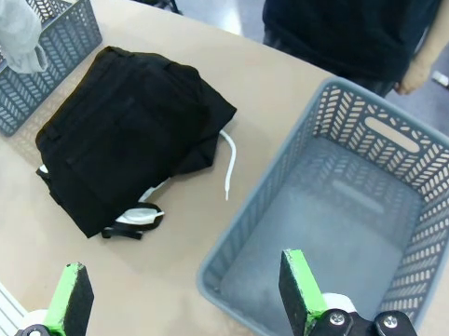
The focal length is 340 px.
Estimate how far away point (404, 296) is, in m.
0.325
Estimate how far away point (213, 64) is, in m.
0.574
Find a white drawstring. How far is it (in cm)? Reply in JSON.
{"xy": [224, 134], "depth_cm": 51.0}
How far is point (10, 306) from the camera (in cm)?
57.5
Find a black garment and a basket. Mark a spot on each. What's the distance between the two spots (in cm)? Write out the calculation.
Black garment: at (141, 124), depth ~ 43.7 cm
Basket: at (362, 190), depth ~ 44.9 cm
Offset in the image plane ~ 32.3 cm
Depth offset = 44.9 - 43.7 = 1.2 cm
Straight-line distance = sqrt(offset in the image plane**2 + depth offset**2) = sqrt(32.3**2 + 1.2**2) = 32.3 cm
